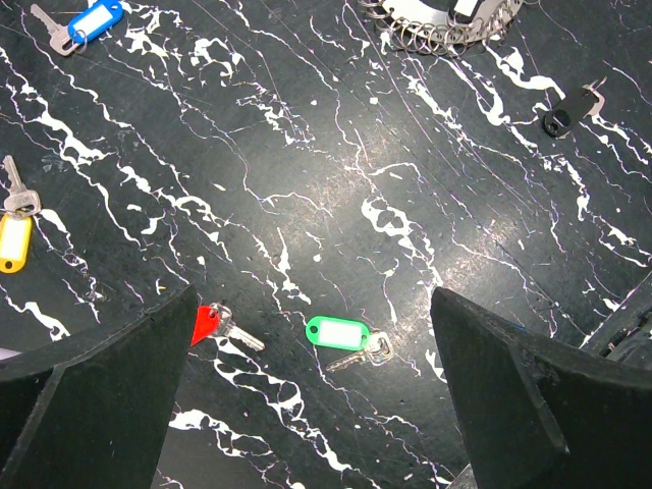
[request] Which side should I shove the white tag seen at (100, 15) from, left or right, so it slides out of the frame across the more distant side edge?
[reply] left
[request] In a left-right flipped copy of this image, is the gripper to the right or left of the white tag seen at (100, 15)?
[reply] left
